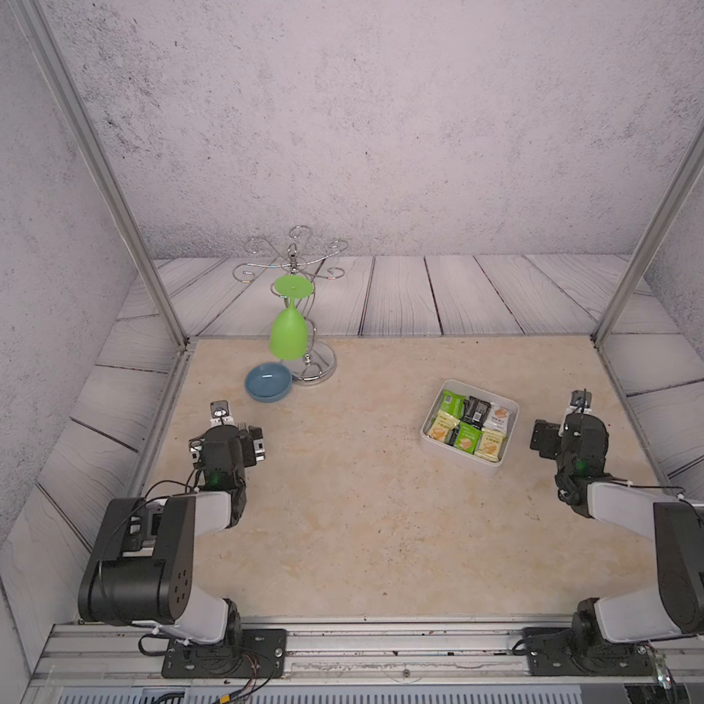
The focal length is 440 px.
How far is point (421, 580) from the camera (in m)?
0.831
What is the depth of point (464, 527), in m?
0.895
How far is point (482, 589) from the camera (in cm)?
82.1
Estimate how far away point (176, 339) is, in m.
1.248
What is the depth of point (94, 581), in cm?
44.8
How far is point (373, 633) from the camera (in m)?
0.778
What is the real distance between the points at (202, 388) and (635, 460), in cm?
105.1
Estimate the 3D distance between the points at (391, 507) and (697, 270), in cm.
79.8
